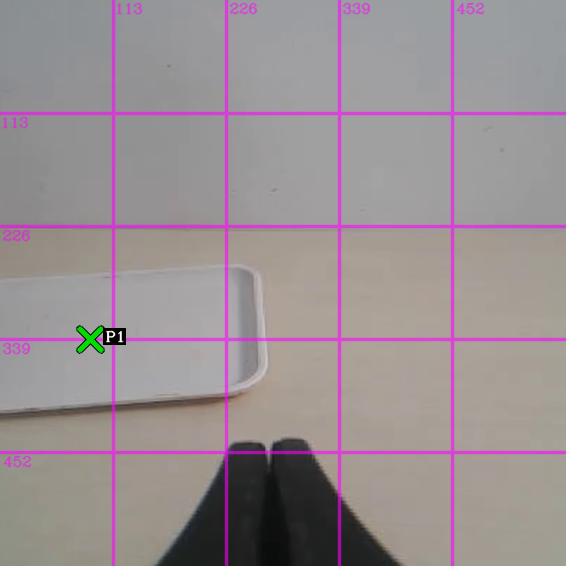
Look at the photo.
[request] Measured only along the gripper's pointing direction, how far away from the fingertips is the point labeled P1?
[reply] ~405 mm
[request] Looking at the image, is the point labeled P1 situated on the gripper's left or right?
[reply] Left
